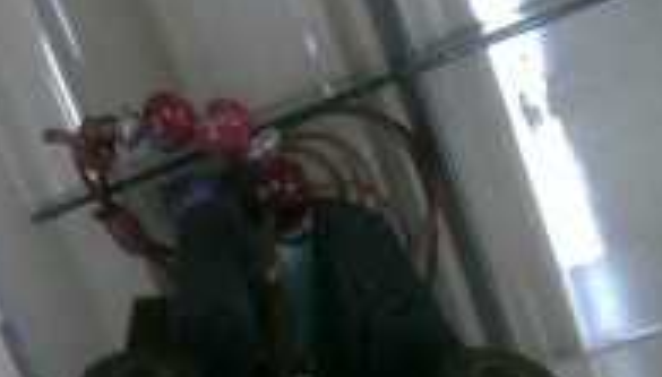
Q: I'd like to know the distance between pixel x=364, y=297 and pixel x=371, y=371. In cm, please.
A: 0.8 cm
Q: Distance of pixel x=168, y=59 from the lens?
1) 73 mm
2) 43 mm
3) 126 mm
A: 3
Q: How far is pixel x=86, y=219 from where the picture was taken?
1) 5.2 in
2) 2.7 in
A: 1
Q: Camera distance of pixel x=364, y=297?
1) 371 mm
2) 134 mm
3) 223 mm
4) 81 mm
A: 4
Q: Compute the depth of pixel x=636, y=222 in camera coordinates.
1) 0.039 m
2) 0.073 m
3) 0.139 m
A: 3
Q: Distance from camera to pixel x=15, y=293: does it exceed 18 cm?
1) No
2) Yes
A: 1
